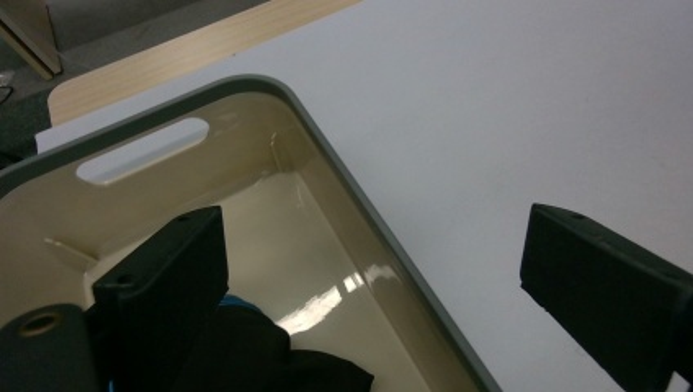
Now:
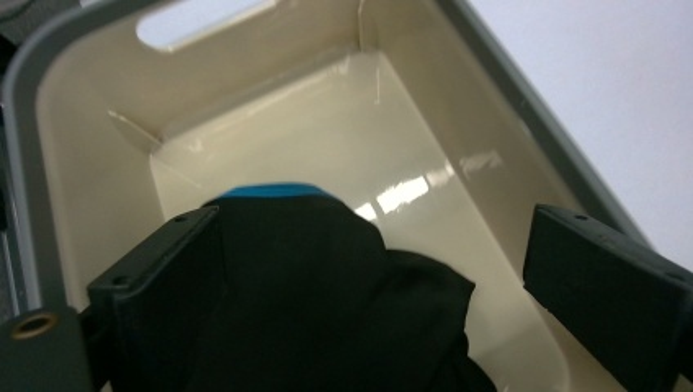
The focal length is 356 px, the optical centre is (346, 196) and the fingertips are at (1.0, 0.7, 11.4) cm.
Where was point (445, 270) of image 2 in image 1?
[343, 366]
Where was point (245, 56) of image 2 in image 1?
[177, 182]
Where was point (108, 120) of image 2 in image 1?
[44, 246]
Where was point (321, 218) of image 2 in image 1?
[228, 325]
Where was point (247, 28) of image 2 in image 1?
[177, 161]
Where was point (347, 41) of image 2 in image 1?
[266, 165]
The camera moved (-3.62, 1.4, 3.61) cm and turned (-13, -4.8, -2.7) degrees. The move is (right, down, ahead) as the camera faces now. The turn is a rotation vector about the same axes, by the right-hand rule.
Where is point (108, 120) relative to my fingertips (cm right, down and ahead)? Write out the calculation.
Match in image 1: (44, 246)
Lens distortion: small
Without the rotation = (44, 246) rotated by (13, 4.8, 2.7) degrees = (92, 152)
Parallax in y = 152 - 120 = 32 px
Pixels from centre = 152 - 196 = -44 px
Depth = (focal length × move down - pixels from centre × move ahead) / parallax = (356 × 1.4 - (-44) × 3.61) / 32 = (498.4 - (-158.84)) / 32 = 657.24 / 32 = 20.5 cm
Right of the camera ≈ -13.9 cm
Down from the camera ≈ -4.4 cm
Offset = (right, down, depth) - fingertips = (-13.9, -4.4, 20.5) - (1.0, 0.7, 11.4) = (-14.9, -5.1, 9.1) cm
Is that point where the fingertips would close? no
